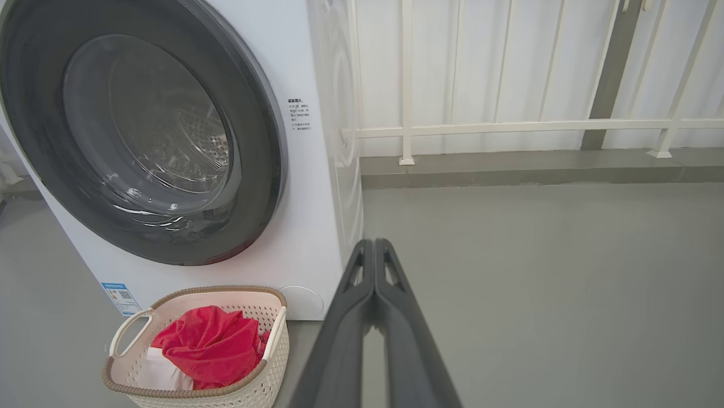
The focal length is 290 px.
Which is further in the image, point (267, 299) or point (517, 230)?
point (517, 230)

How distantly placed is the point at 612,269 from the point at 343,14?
97.5cm

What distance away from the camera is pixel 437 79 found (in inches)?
55.06

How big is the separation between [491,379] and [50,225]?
1896mm

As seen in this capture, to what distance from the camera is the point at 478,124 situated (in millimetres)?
1378

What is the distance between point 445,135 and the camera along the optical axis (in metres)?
1.52

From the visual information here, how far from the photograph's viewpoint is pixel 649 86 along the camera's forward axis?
123.7cm

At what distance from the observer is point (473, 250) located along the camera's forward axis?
0.91m

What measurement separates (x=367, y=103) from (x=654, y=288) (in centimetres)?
124.5

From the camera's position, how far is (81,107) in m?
0.51

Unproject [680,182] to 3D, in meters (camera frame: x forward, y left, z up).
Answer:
(1.215, -1.397, 0.099)

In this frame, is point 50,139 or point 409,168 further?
point 409,168

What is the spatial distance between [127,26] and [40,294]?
1.01m

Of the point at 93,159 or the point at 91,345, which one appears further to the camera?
the point at 91,345

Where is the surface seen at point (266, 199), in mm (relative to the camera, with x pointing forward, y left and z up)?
(478, 157, 7)

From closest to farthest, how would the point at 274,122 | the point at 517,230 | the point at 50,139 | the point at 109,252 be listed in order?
the point at 274,122
the point at 50,139
the point at 109,252
the point at 517,230

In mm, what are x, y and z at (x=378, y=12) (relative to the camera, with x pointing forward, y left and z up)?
(1273, -70, 811)

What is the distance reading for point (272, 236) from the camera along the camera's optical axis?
56.6 cm

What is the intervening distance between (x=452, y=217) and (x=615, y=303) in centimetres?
54.6

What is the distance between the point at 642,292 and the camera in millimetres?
697

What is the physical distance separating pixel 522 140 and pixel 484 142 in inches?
7.60

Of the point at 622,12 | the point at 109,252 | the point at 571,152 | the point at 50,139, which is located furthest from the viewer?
the point at 571,152

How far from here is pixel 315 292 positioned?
62.4cm
